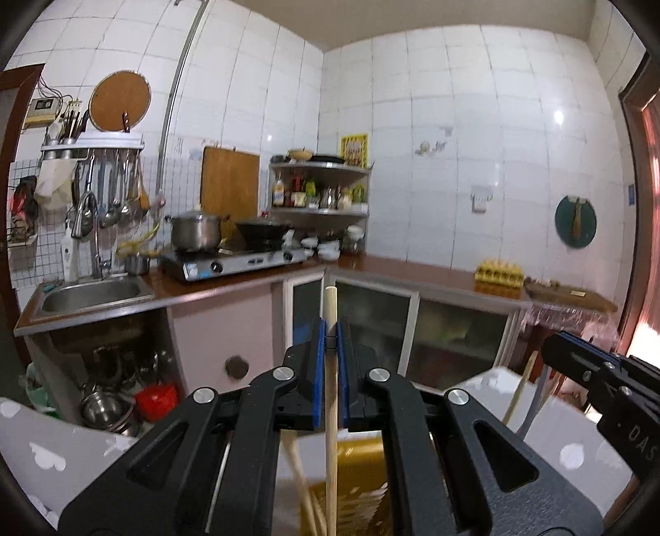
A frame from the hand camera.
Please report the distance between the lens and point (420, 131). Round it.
Approximately 158 cm
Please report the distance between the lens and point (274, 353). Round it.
Approximately 131 cm
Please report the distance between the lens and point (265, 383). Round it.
Approximately 7 cm
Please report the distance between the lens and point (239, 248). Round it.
Approximately 128 cm
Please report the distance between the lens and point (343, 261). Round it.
Approximately 163 cm
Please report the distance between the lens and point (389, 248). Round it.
Approximately 185 cm
